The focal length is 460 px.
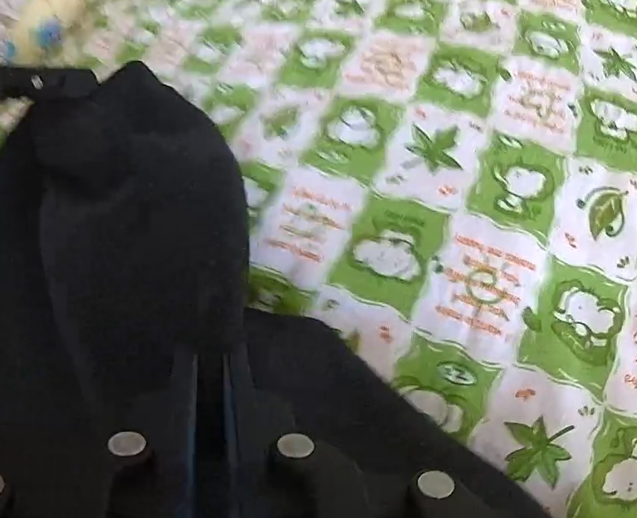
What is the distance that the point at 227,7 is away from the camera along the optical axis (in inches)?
10.91

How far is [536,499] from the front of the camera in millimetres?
122

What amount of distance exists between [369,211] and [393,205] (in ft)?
0.033

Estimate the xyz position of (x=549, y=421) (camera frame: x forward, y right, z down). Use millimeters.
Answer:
(133, 81, 53)

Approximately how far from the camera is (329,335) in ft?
0.544

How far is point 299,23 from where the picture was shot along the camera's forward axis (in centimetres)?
24.7

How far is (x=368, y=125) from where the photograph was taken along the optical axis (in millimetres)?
202

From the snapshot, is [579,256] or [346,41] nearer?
[579,256]

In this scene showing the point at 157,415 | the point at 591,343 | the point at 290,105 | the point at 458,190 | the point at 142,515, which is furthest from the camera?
the point at 290,105

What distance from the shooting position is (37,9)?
31.1 centimetres

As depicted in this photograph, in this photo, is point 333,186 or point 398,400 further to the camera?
point 333,186

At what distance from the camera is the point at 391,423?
14.0 centimetres

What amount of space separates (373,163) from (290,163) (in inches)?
1.53

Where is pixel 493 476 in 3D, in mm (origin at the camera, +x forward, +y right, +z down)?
(121, 57, 65)

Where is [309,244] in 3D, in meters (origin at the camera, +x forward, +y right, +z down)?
(0.186, -0.004, -0.006)

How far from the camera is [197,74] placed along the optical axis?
0.833 feet

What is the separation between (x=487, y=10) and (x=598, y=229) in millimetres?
135

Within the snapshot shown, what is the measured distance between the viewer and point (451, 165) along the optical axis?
183 mm

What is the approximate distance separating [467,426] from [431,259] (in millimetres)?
62

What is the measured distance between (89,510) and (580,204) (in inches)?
7.27

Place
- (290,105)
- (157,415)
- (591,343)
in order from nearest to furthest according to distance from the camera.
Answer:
(157,415), (591,343), (290,105)

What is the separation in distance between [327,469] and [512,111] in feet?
0.569

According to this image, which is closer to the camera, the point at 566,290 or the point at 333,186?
the point at 566,290
